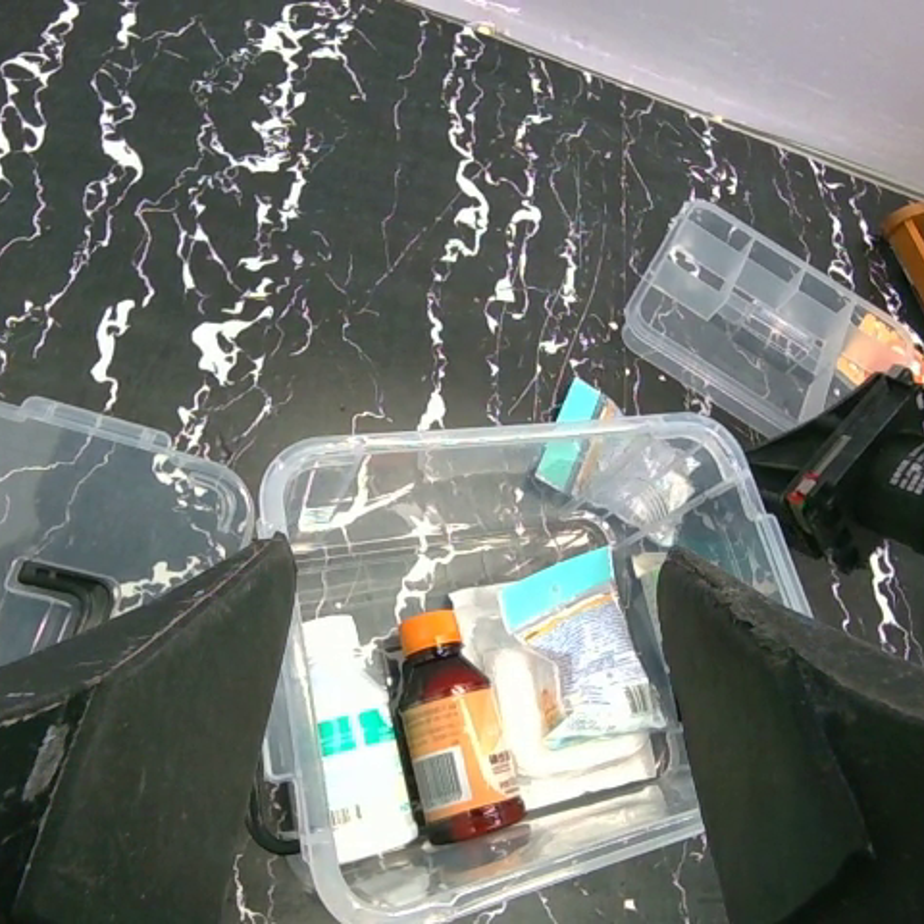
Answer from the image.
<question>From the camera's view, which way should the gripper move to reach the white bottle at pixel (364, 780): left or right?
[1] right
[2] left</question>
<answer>[2] left</answer>
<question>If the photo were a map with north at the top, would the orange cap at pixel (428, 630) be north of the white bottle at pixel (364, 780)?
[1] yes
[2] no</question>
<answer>[1] yes</answer>
